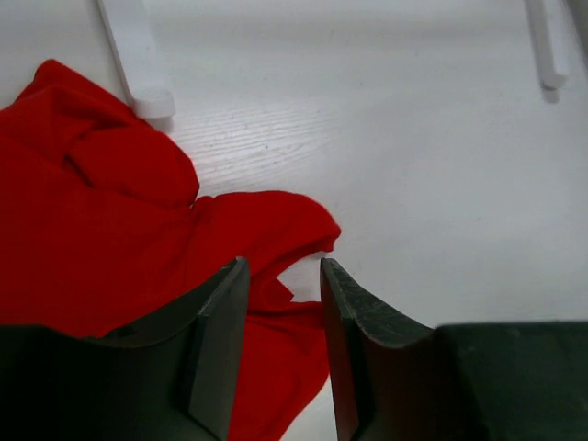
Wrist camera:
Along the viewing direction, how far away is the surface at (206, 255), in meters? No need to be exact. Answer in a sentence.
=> The surface at (206, 255) lies at roughly 0.23 m from the camera.
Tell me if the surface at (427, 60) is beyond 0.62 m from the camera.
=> nope
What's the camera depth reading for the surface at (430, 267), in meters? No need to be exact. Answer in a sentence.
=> The distance from the camera to the surface at (430, 267) is 0.36 m.
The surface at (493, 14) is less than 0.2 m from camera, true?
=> nope
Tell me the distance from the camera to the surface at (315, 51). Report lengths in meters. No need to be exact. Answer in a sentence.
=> Measured from the camera, the surface at (315, 51) is 0.35 m away.
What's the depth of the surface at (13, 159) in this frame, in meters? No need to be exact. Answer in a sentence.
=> From the lens, the surface at (13, 159) is about 0.20 m away.
